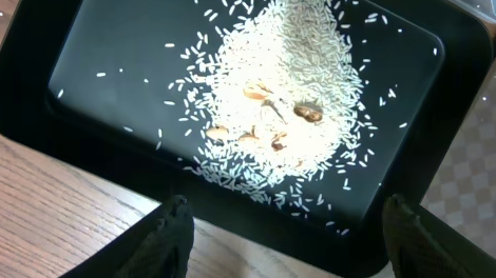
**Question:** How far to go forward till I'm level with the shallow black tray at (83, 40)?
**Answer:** Approx. 0.156m

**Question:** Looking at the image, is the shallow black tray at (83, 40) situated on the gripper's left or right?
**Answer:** Left

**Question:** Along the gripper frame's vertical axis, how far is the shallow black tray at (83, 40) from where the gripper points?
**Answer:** 0.001m up

